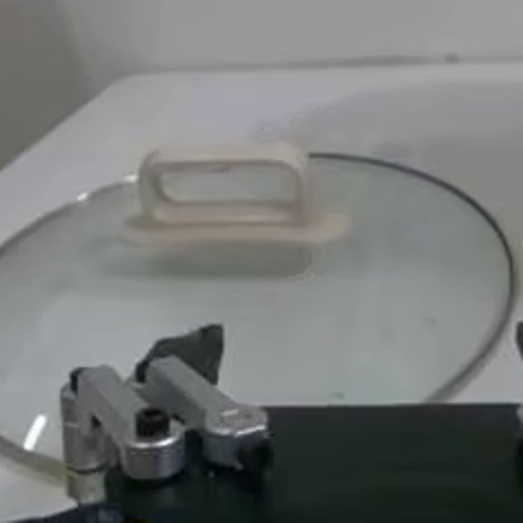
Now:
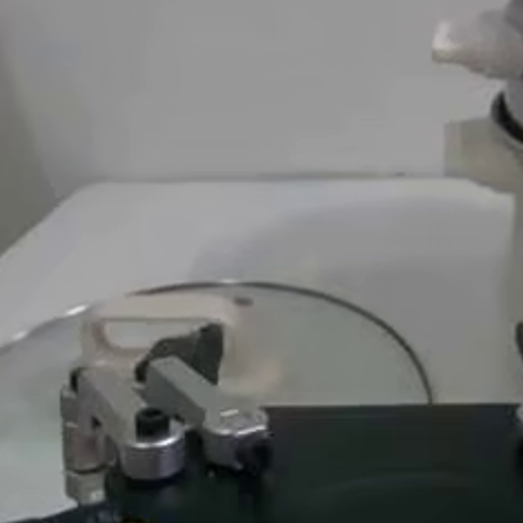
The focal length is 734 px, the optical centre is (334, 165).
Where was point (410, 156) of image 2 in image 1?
[463, 37]
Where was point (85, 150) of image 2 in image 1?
[125, 38]
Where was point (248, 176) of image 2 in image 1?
[293, 62]
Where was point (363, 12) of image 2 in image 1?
out of view
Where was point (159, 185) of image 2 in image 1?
[201, 72]
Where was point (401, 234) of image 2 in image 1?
[459, 109]
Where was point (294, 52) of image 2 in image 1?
out of view
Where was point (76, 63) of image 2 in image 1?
out of view
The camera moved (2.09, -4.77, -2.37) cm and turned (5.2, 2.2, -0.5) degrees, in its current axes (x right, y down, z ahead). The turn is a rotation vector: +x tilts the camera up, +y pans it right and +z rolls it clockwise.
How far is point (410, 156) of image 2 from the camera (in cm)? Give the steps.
Same point in image 1: (463, 37)
Lens distortion: small
Without the rotation = (463, 37) rotated by (-5.2, -2.2, 0.5) degrees = (434, 106)
Shift in y = 106 - 156 = -50 px
Pixels from centre = 106 - 165 = -59 px
Depth = (focal length * move down - pixels from centre * move ahead) / shift = (734 * (-4.77) - (-59) * (-2.37)) / (-50) = (-3501.18 - 139.83) / (-50) = -3641.01 / (-50) = 72.8 cm
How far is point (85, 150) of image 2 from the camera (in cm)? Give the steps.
Same point in image 1: (125, 38)
Lens distortion: small
Without the rotation = (125, 38) rotated by (-5.2, -2.2, 0.5) degrees = (98, 103)
Shift in y = 103 - 150 = -47 px
Pixels from centre = 103 - 165 = -62 px
Depth = (focal length * move down - pixels from centre * move ahead) / shift = (734 * (-4.77) - (-62) * (-2.37)) / (-47) = (-3501.18 - 146.94) / (-47) = -3648.12 / (-47) = 77.6 cm
